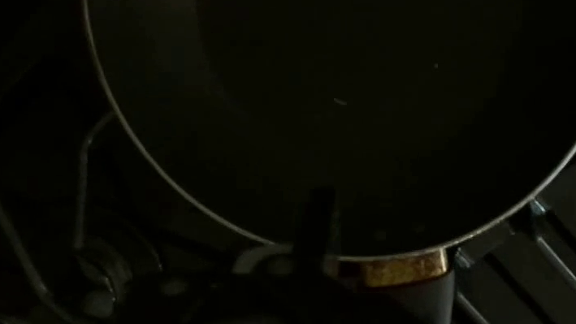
distance camera the copper-coloured collar
(in centimetres) Leave out the unit.
=> 25.4
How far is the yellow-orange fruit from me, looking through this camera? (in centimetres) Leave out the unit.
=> yellow-orange fruit not found
